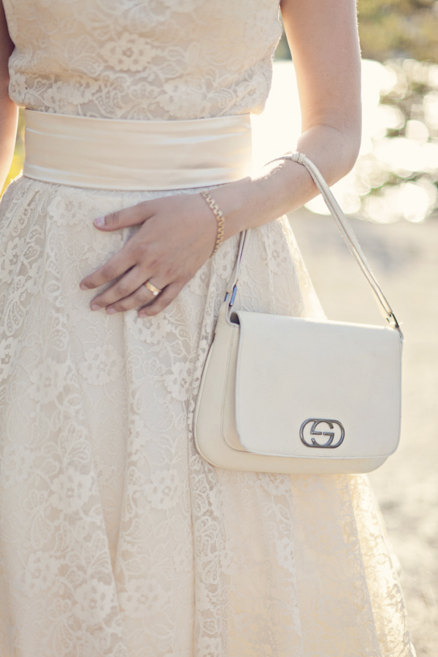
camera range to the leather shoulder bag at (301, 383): 1203 mm.
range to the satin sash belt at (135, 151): 1155 mm.
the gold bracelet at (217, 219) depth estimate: 1161 mm.
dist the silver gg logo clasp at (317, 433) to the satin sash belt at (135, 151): 382 mm.
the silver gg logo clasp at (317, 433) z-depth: 1202 mm.
